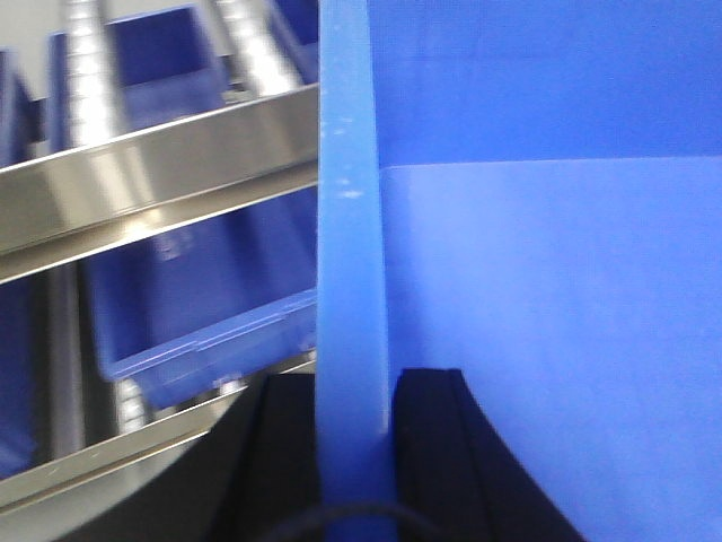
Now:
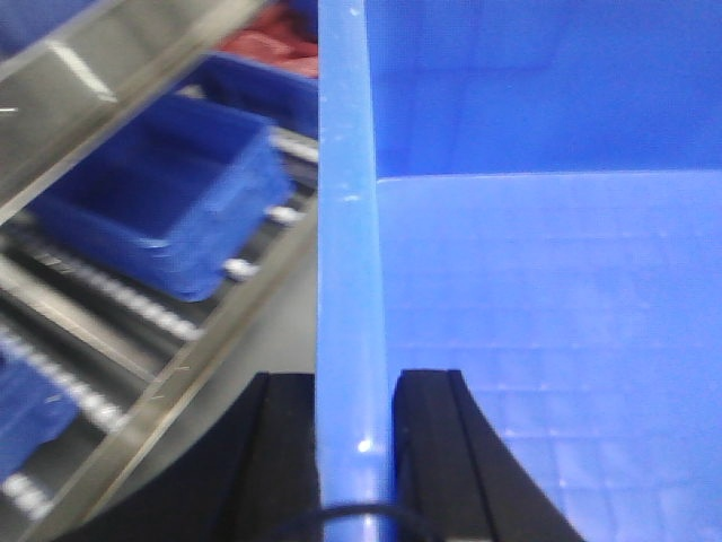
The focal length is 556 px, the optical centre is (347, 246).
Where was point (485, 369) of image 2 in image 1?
[505, 342]
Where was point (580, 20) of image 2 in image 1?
out of view
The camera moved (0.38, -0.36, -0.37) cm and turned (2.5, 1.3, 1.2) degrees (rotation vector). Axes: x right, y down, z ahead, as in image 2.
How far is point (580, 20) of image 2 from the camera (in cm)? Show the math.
Match in image 1: out of view, so can't triangulate
Depth ≈ 28.0 cm
